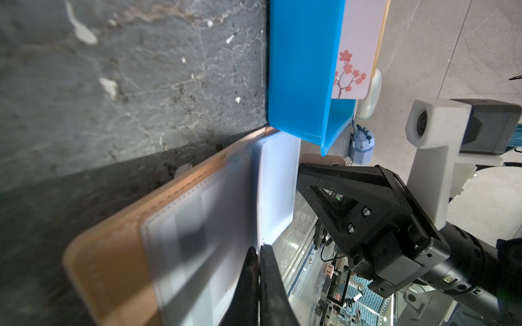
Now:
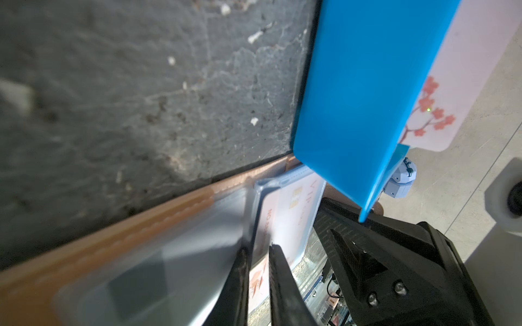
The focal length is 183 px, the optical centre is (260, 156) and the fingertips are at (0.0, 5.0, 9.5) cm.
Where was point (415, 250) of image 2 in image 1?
[371, 182]
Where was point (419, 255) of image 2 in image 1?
[374, 184]
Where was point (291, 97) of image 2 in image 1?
[260, 80]
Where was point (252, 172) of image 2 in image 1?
[242, 139]
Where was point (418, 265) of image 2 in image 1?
[374, 190]
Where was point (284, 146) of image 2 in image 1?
[262, 119]
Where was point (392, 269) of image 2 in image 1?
[358, 198]
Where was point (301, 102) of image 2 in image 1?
[268, 83]
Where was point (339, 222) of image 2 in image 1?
[315, 177]
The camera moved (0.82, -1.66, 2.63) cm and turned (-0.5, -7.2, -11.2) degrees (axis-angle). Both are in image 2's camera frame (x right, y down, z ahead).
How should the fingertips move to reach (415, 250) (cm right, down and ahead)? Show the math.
Match in image 1: (371, 182)
Lens distortion: small, but non-square pixels can throw off triangulation
Depth by eye ≈ 12.1 cm
Right of the camera ≈ 10.3 cm
Down from the camera ≈ 5.9 cm
From the fingertips = (right, down, depth) − fingertips = (10.3, 5.9, 12.1) − (0.0, 5.0, 9.5) = (10.3, 0.9, 2.6) cm
Between the fingers? no
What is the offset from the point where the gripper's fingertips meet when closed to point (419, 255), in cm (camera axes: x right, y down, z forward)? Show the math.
Match in image 1: (374, 184)
Lens distortion: small, but non-square pixels can throw off triangulation
Depth by eye ≈ 11.0 cm
Right of the camera ≈ 9.6 cm
Down from the camera ≈ 5.7 cm
From the fingertips = (right, down, depth) − fingertips = (9.6, 5.7, 11.0) − (0.0, 5.0, 9.5) = (9.6, 0.7, 1.5) cm
Between the fingers? no
